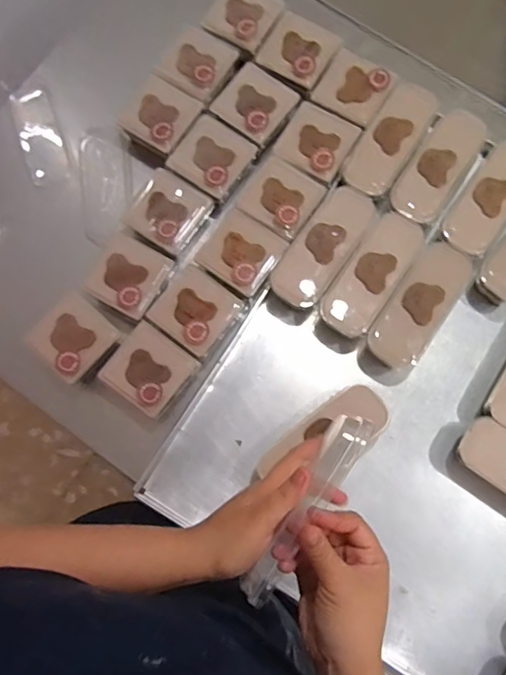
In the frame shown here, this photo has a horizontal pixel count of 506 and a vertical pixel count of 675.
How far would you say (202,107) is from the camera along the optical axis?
0.69 metres

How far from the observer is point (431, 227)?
0.64 metres

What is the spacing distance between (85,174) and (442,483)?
23.18 inches

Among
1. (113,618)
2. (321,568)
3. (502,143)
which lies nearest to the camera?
(113,618)

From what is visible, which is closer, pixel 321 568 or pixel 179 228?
pixel 321 568

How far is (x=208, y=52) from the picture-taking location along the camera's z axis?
0.71m

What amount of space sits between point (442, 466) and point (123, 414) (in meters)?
0.38

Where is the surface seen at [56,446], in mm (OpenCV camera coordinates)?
(-498, 279, 1299)

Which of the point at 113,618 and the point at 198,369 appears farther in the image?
the point at 198,369

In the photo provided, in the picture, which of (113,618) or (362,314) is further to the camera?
(362,314)

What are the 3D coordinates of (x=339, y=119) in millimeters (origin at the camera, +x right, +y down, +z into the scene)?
(108, -267, 681)

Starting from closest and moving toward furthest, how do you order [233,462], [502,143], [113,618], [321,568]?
[113,618], [321,568], [233,462], [502,143]

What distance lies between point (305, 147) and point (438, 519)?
18.73 inches

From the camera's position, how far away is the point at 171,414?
60.2 centimetres

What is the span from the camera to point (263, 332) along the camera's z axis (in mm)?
643

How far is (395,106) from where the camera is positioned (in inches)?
26.66

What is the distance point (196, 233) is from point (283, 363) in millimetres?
198

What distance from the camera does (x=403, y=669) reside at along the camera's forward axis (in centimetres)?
54.7

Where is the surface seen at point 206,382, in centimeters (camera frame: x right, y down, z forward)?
(-5.5, 5.5, 61.7)

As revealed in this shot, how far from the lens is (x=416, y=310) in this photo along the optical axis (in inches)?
23.86

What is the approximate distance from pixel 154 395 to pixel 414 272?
1.092 ft

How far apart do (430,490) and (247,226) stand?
0.38m

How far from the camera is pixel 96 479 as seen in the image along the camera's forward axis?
1254 mm
